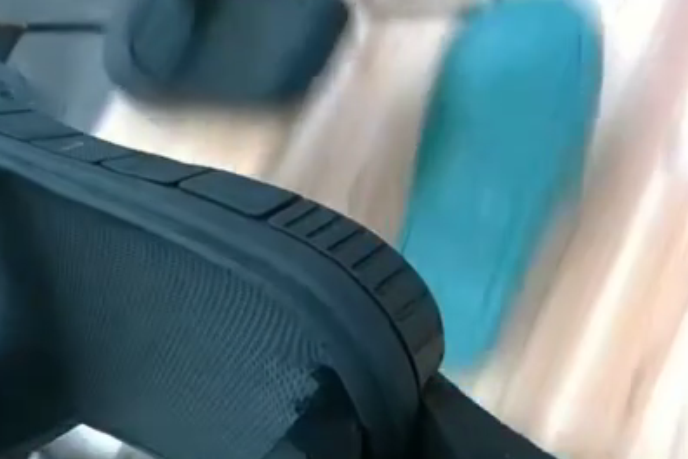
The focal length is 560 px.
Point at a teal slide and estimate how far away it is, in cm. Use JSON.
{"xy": [516, 86], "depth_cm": 34.4}
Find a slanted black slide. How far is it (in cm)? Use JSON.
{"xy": [165, 299], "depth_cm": 12.2}
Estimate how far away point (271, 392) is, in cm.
11.4
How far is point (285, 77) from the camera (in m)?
0.30
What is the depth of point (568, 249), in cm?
36.4
